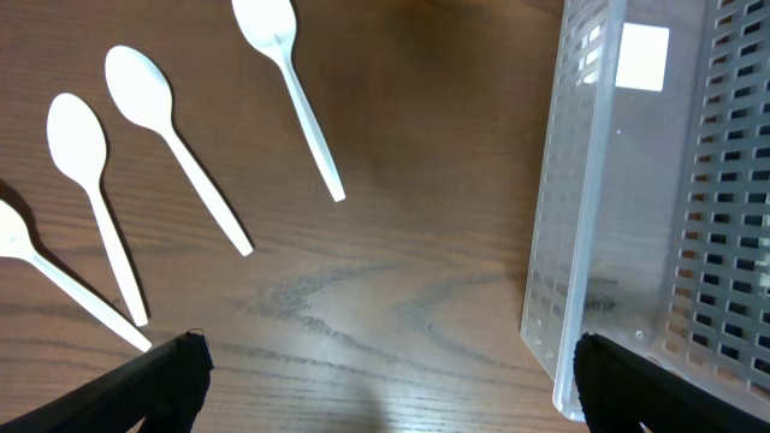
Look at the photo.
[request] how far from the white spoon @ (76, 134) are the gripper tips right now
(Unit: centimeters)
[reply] approx 28.9 cm
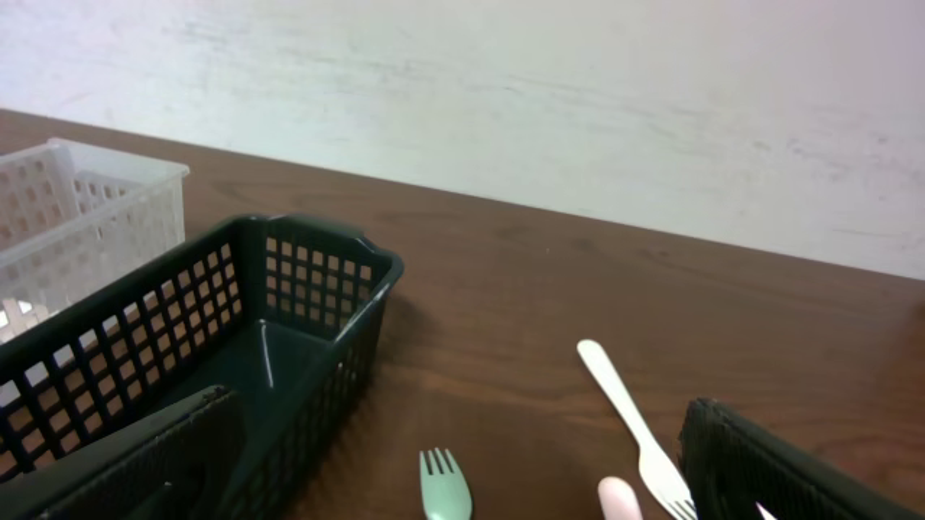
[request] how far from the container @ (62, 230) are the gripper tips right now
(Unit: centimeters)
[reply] approx 28.1 cm
